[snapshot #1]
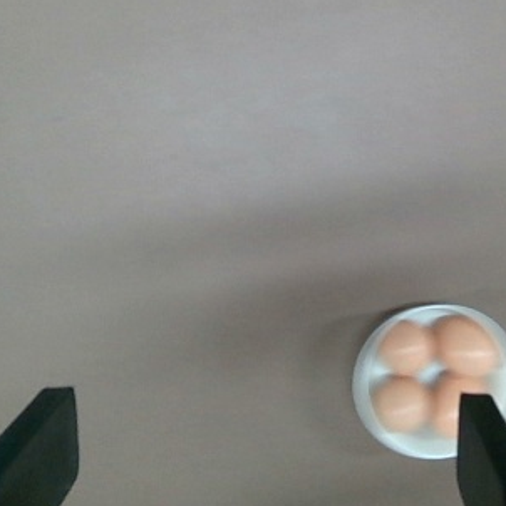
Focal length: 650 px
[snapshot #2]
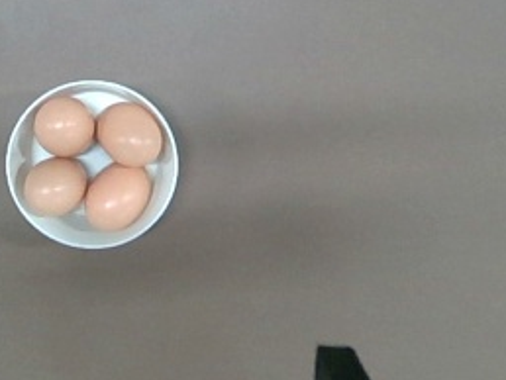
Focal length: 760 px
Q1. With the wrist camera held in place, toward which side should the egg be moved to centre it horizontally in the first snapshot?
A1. left

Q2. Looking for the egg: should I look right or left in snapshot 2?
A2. left

